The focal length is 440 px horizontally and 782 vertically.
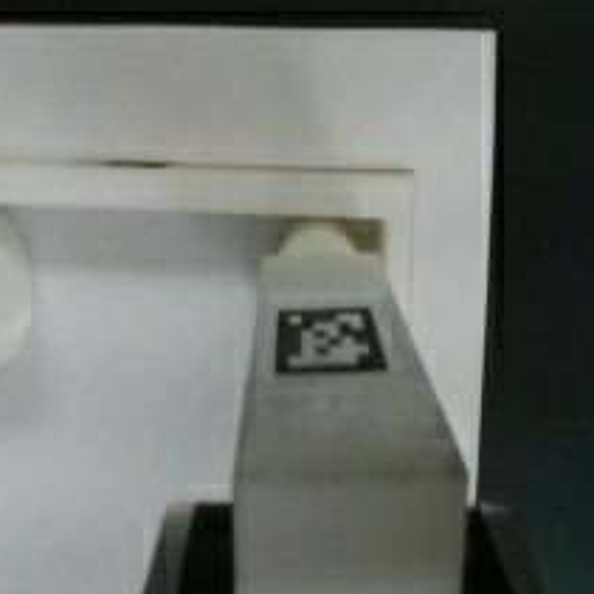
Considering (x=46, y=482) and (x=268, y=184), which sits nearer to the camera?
(x=268, y=184)

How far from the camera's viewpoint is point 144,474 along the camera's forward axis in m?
0.16

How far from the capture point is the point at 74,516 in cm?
16.6

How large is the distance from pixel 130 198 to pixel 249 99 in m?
0.04

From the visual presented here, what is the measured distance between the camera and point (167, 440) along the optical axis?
0.529ft

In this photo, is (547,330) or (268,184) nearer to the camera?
(268,184)

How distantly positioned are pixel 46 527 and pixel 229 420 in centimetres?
7.3

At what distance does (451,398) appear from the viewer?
128mm

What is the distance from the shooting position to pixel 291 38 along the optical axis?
0.388 feet

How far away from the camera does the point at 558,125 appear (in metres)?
0.14

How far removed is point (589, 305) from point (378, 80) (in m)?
0.09

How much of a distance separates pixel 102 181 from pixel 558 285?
0.14m

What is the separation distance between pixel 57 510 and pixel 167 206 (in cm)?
8.8

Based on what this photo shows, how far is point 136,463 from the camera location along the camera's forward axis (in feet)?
0.53

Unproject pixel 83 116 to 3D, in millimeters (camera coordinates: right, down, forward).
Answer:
(-59, -28, 125)

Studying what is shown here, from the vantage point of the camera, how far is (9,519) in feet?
0.55

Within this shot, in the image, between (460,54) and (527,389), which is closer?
(460,54)

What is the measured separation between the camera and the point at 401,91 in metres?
0.12

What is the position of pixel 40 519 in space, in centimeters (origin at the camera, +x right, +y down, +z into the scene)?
(-9.5, 4.6, 16.7)

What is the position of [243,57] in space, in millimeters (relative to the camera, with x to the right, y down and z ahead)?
(-14, -36, 120)

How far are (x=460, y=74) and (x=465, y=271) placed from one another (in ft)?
0.10
